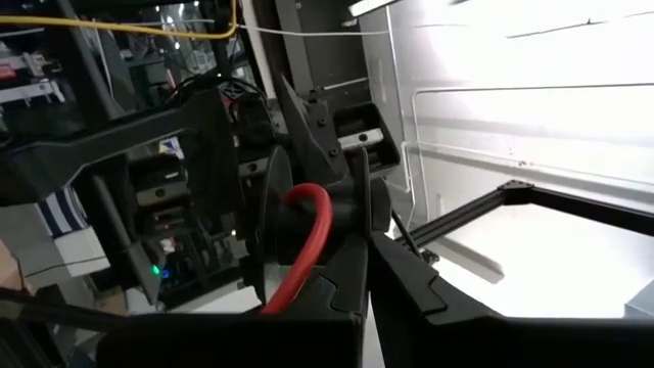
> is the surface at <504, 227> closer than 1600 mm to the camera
No
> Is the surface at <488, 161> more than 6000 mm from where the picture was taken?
No
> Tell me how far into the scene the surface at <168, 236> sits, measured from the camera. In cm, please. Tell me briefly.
The distance between the lens and the surface at <168, 236> is 21.7 cm.
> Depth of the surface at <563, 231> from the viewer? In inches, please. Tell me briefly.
From the lens, the surface at <563, 231> is about 98.4 in away.
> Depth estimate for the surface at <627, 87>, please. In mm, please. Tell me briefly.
Measured from the camera, the surface at <627, 87> is 1795 mm away.
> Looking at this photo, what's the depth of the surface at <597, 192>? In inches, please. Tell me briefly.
From the lens, the surface at <597, 192> is about 82.7 in away.
